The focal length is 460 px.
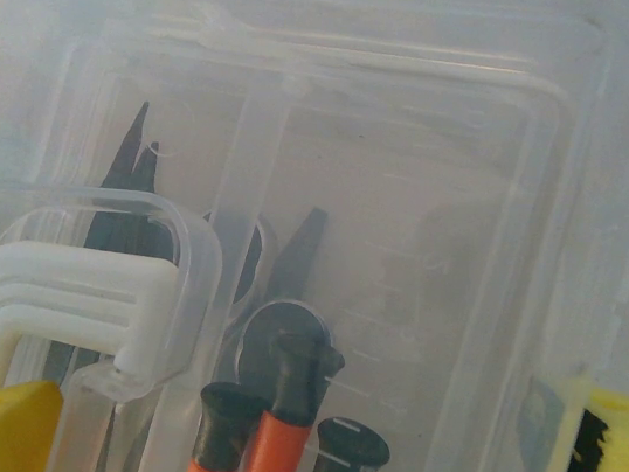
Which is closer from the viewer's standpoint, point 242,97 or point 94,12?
point 242,97

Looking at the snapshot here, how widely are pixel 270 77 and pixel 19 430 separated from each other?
7.70 inches

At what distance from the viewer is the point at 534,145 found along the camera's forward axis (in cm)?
19.7

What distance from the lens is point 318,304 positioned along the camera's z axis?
0.211m

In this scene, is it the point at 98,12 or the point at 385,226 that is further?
the point at 98,12

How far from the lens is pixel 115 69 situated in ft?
0.846

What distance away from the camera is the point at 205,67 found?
9.63 inches

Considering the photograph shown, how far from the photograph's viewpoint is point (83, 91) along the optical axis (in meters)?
0.256

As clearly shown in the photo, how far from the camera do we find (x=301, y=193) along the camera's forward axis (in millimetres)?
221

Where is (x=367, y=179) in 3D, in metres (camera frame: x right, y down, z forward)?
(0.024, -0.026, 0.213)

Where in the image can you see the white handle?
(48, 292)

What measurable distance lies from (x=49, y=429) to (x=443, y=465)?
155 millimetres

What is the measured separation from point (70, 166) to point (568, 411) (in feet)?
0.844

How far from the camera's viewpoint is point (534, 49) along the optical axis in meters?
0.200

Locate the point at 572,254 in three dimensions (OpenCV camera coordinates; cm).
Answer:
(10.0, 0.7, 18.4)

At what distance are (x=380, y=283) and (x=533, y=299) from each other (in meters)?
0.061

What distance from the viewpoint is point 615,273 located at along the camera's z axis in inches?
6.96

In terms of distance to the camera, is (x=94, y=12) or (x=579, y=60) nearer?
(x=579, y=60)
